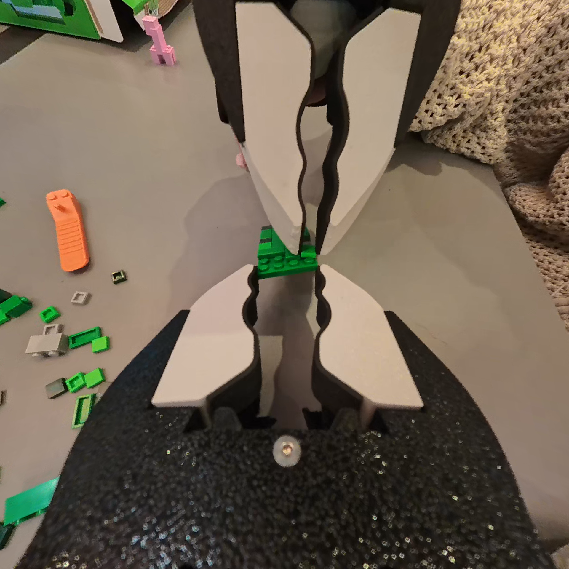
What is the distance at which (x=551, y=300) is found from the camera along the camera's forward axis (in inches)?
7.43

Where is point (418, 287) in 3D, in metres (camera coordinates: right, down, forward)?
(0.104, 0.003, 0.184)

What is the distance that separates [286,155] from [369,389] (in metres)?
0.091

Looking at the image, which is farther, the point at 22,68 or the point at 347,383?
the point at 22,68

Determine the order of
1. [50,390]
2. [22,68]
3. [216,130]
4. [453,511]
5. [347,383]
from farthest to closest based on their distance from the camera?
[22,68], [216,130], [50,390], [347,383], [453,511]

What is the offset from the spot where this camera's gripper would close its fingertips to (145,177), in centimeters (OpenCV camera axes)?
(-12.5, -8.7, 7.0)

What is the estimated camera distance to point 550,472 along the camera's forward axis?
0.442 feet

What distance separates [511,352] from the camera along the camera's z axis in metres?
0.166

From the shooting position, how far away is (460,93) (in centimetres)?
20.9

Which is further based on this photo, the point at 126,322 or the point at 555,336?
the point at 555,336

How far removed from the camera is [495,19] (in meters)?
0.188

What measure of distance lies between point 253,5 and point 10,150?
0.895 feet

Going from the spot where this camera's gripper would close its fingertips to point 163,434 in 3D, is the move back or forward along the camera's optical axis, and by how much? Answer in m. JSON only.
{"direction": "back", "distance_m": 0.088}

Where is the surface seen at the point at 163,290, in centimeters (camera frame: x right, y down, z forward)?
(-8.4, 0.4, 16.6)

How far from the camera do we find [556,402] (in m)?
0.153

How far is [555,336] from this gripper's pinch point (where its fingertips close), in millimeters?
205

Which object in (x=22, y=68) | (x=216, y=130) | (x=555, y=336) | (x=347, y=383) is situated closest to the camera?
(x=347, y=383)

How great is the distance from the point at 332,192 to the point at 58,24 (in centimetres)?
46.9

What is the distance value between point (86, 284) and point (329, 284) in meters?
0.165

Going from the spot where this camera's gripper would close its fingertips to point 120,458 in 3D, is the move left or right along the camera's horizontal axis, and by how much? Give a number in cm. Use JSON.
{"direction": "left", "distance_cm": 3.6}

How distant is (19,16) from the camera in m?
0.303

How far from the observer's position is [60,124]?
0.236 m

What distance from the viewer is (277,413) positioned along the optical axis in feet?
0.449

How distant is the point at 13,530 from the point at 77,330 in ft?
0.299

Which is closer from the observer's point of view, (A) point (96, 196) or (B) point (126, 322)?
(B) point (126, 322)

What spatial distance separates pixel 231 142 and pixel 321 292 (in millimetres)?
220

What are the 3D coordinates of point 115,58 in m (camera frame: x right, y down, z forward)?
(-0.215, -0.286, 0.302)
